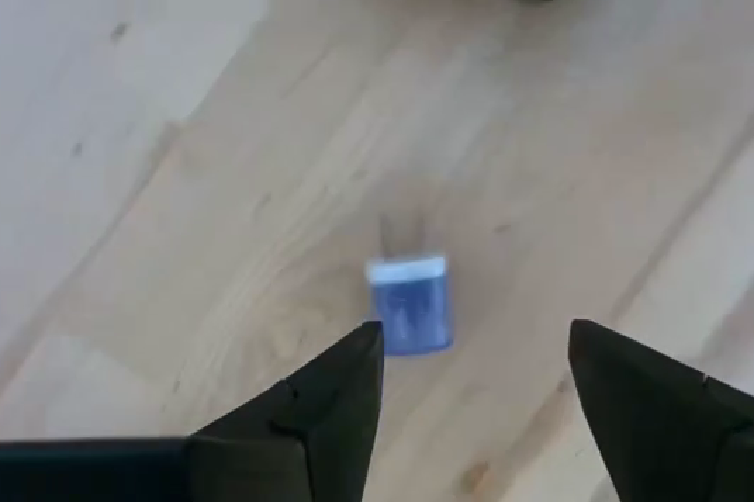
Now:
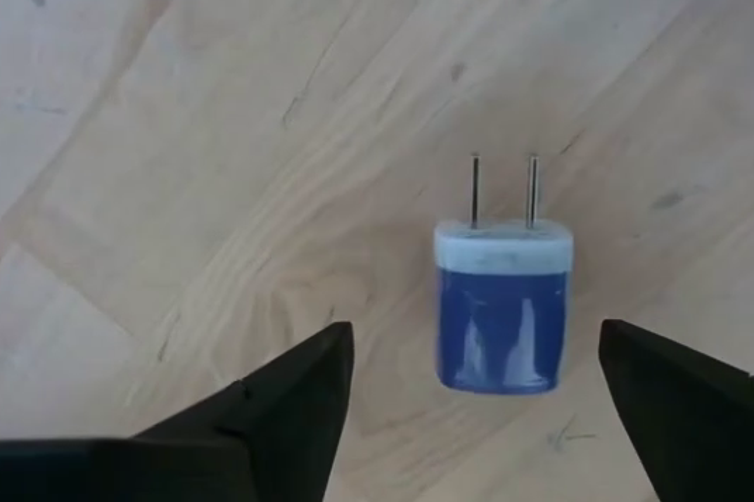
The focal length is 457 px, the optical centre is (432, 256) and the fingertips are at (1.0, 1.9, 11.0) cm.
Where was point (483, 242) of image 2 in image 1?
[394, 264]
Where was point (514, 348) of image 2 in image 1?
[424, 322]
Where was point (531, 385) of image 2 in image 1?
[438, 344]
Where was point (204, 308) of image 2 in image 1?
[207, 349]
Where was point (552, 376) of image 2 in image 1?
[449, 337]
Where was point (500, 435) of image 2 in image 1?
[433, 394]
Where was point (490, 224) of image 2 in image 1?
[396, 255]
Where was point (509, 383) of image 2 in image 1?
[426, 344]
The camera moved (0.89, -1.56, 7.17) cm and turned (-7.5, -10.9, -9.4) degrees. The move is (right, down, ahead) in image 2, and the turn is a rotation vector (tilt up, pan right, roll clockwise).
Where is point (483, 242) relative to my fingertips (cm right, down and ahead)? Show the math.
In image 1: (394, 264)
Lens distortion: small
With the camera's turn undone = (394, 264) rotated by (7.5, 10.9, 9.4) degrees = (485, 205)
Disparity in y = 205 - 242 = -37 px
Pixels from centre = 205 - 256 = -51 px
Depth = (focal length × move down - pixels from centre × move ahead) / disparity = (457 × (-1.56) - (-51) × 7.17) / (-37) = (-712.92 - (-365.67)) / (-37) = -347.25 / (-37) = 9.4 cm
Right of the camera = (x - centre x) × depth / focal length = (483 - 432) × 9.4 / 457 = 1.0 cm
Down from the camera = (y - centre y) × depth / focal length = (242 - 256) × 9.4 / 457 = -0.3 cm
From the fingertips = (right, down, depth) - fingertips = (1.0, -0.3, 9.4) - (1.0, 1.9, 11.0) = (0.0, -2.2, -1.6) cm
Between the fingers? no
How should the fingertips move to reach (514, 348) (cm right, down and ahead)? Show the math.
In image 1: (424, 322)
Lens distortion: small
With the camera's turn undone = (424, 322) rotated by (7.5, 10.9, 9.4) degrees = (505, 267)
Disparity in y = 267 - 348 = -81 px
Pixels from centre = 267 - 256 = 11 px
Depth = (focal length × move down - pixels from centre × move ahead) / disparity = (457 × (-1.56) - 11 × 7.17) / (-81) = (-712.92 - 78.87) / (-81) = -791.79 / (-81) = 9.8 cm
Right of the camera = (x - centre x) × depth / focal length = (514 - 432) × 9.8 / 457 = 1.8 cm
Down from the camera = (y - centre y) × depth / focal length = (348 - 256) × 9.8 / 457 = 2.0 cm
From the fingertips = (right, down, depth) - fingertips = (1.8, 2.0, 9.8) - (1.0, 1.9, 11.0) = (0.8, 0.1, -1.2) cm
Between the fingers? yes
